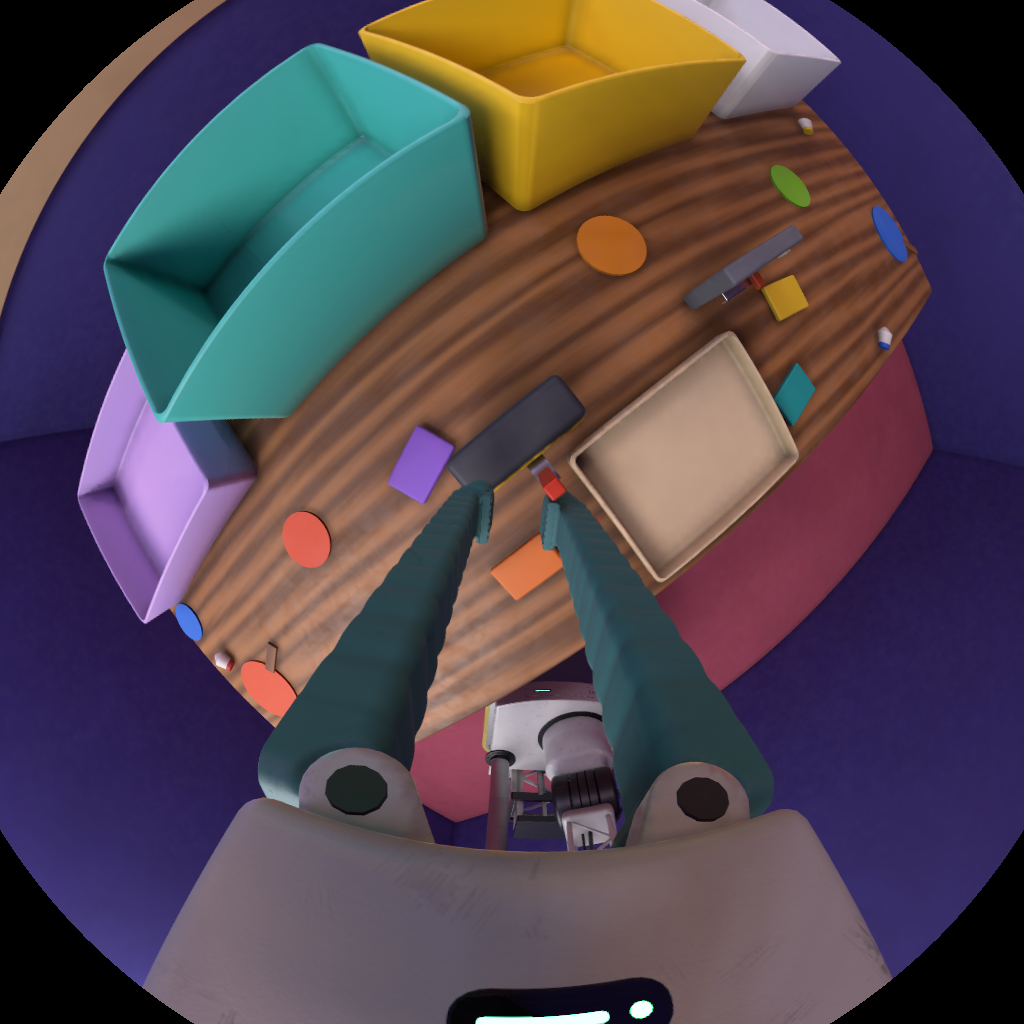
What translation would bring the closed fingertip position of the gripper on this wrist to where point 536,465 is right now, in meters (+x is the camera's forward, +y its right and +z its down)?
(0.054, 0.020, -0.047)

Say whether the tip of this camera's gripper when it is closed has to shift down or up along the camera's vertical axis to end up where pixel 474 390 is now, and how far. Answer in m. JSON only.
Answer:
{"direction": "up", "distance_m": 0.158}

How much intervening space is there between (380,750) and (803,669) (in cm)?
186.9

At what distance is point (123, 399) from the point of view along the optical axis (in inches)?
14.39

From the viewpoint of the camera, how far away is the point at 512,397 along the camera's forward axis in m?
0.451

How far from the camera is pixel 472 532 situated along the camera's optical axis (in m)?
0.243

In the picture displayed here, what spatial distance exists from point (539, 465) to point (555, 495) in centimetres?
11.0

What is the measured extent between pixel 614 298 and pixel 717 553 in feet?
3.890

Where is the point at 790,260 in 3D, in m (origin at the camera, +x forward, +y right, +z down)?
(0.381, 0.474, -0.428)

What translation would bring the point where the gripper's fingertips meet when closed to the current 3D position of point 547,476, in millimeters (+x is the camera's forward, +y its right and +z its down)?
(-27, 23, -29)

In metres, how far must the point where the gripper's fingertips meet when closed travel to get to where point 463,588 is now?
0.248

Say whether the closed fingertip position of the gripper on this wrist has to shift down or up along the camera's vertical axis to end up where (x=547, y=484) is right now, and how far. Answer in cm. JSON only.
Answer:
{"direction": "up", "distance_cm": 2.1}

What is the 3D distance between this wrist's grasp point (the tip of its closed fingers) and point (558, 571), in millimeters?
227

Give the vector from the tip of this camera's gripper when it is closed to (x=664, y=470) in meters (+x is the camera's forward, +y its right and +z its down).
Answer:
(0.157, 0.202, -0.058)

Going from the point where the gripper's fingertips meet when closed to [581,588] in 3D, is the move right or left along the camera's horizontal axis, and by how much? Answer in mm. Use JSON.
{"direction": "right", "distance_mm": 28}

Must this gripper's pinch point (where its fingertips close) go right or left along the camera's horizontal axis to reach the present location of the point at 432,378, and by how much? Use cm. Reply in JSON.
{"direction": "left", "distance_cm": 10.8}

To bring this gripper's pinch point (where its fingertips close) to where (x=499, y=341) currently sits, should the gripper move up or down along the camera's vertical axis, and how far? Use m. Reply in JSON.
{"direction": "up", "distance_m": 0.222}

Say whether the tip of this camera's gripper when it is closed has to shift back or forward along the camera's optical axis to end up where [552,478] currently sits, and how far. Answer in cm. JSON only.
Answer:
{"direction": "back", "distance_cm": 5.0}

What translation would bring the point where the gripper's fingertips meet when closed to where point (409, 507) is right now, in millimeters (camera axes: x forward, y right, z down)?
(183, -145, -8)

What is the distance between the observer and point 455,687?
1.825 ft
